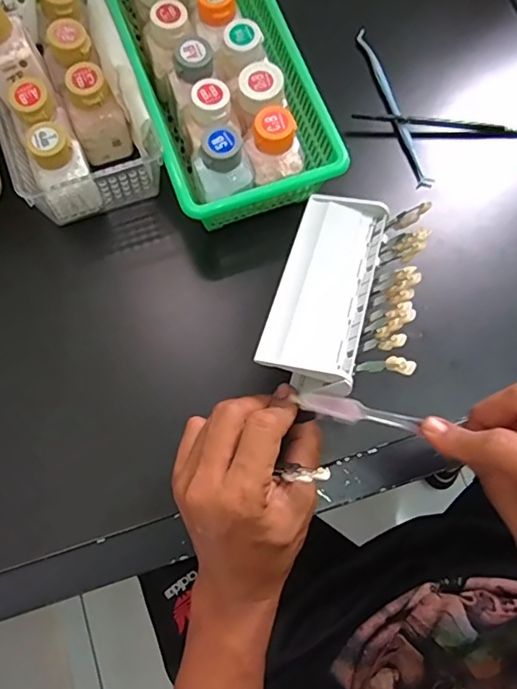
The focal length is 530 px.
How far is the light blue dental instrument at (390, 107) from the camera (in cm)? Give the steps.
Edges: (357, 31), (426, 187)
Physical span ≈ 15.2 cm
Span in the image = √((426 − 357)² + (187 − 31)²) = 171 px
Distance from the camera = focal length × physical span ÷ span in the image = 530 × 15.2 ÷ 171 = 47.1 cm
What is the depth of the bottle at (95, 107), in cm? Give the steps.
Edges: (77, 63), (113, 162)
Physical span ≈ 8.4 cm
Span in the image = √((113 − 77)² + (162 − 63)²) = 105 px
Distance from the camera = focal length × physical span ÷ span in the image = 530 × 8.4 ÷ 105 = 42.4 cm
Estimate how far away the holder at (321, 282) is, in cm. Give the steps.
Edges: (341, 196), (299, 391)
Physical span ≈ 13.8 cm
Span in the image = √((341 − 299)² + (391 − 196)²) = 199 px
Distance from the camera = focal length × physical span ÷ span in the image = 530 × 13.8 ÷ 199 = 36.8 cm
